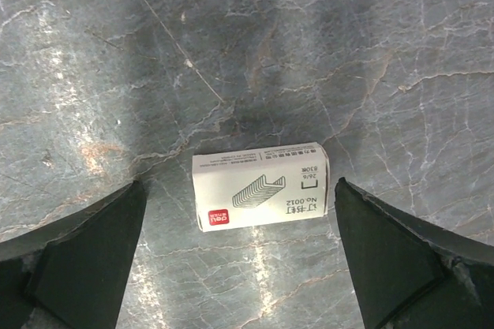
(1) How much do the fingers need to go left or right to get in line with the white box at (x=261, y=186)? (in centimetres) Return JSON. Use signs: + is right.
Solution: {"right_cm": 1.0}
(2) Estimate depth: the white box at (x=261, y=186). (in centimetres) Return JSON.
Solution: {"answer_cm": 13.9}
